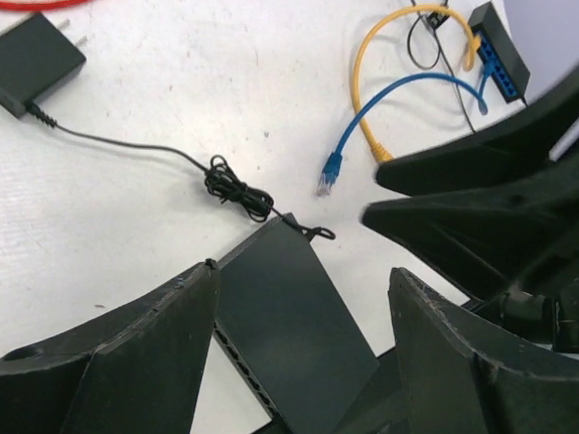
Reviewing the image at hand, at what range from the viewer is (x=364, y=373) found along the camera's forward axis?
367mm

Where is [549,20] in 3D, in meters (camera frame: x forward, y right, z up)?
(0.716, 0.444, 0.336)

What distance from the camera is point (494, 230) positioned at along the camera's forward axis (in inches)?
7.75

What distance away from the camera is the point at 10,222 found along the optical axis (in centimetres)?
25.4

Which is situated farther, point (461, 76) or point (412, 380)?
point (461, 76)

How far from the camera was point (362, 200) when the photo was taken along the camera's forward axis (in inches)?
17.06

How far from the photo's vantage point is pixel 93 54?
0.972ft

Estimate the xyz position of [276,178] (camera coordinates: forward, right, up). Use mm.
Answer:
(373, -11, 32)

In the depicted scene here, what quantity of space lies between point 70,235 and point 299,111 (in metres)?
0.220

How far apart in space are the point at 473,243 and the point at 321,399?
0.636 feet

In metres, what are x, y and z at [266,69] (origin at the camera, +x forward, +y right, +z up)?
(0.384, -0.020, 0.128)

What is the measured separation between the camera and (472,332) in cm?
8.4

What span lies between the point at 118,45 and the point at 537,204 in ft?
0.921

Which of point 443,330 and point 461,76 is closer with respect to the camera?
point 443,330

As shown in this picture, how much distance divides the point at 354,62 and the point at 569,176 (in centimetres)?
33.1

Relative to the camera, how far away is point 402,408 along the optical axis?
0.420 meters

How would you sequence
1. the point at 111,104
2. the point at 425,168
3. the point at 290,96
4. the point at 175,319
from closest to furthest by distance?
the point at 175,319 < the point at 425,168 < the point at 111,104 < the point at 290,96

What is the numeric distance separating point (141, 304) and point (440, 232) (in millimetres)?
157

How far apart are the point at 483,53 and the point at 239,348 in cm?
56.8

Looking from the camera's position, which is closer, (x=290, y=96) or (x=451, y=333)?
(x=451, y=333)

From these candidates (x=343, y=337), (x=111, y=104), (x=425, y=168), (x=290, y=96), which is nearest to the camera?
(x=425, y=168)

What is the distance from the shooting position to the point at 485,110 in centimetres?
60.2

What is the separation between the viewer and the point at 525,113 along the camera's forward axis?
0.695 ft
